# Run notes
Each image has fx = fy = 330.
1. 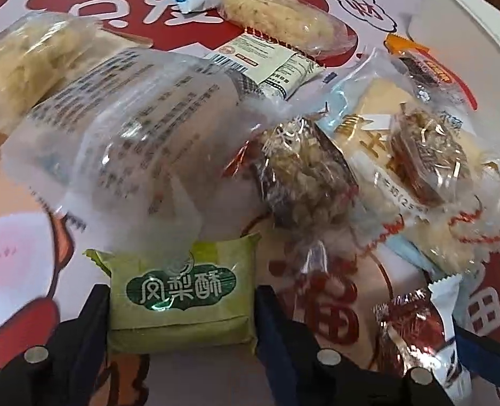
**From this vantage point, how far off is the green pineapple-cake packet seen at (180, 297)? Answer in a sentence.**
It's 10.5 cm away.

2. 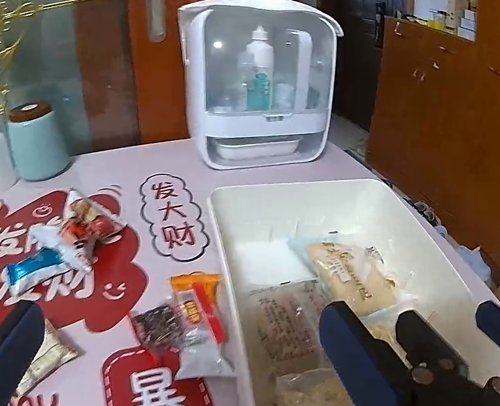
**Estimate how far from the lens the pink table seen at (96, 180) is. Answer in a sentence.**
The depth is 53.9 cm.

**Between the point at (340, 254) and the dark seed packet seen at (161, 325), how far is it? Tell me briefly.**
Roughly 20.6 cm in a straight line.

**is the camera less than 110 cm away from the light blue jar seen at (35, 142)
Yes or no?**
yes

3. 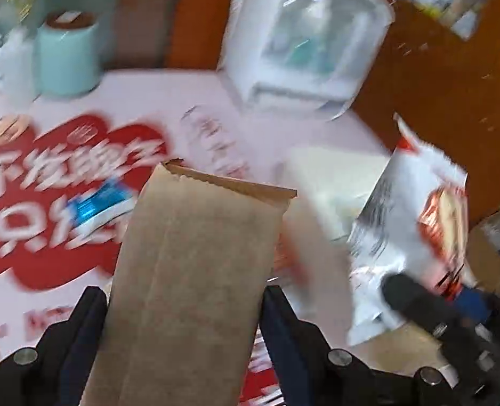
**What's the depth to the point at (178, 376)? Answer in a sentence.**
The point at (178, 376) sits about 9.9 cm away.

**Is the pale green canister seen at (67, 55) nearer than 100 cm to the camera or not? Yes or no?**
yes

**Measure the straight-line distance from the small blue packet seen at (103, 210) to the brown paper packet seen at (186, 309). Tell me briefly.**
About 27.6 cm, straight-line.

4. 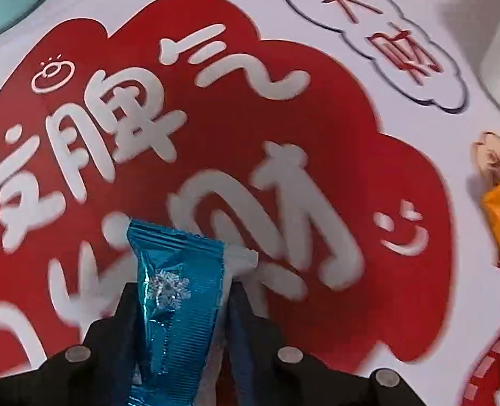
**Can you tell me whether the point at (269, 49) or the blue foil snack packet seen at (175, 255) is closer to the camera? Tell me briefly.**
Should be the blue foil snack packet seen at (175, 255).

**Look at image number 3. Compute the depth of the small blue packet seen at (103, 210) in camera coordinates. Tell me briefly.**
34.1 cm, roughly.

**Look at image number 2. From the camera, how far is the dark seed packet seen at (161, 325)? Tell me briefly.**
Close to 29.3 cm.

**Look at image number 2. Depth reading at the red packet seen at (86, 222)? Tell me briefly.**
Roughly 37.8 cm.

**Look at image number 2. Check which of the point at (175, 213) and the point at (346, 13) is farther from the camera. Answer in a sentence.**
That would be the point at (346, 13).

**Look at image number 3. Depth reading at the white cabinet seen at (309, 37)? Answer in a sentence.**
It's roughly 54.1 cm from the lens.

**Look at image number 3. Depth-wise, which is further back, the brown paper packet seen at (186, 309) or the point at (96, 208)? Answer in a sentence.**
The point at (96, 208) sits farther back.

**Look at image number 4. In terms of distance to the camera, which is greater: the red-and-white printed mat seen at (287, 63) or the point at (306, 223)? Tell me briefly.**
The red-and-white printed mat seen at (287, 63), by depth.

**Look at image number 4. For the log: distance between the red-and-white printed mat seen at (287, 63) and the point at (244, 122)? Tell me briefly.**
Around 5.0 cm, point to point.

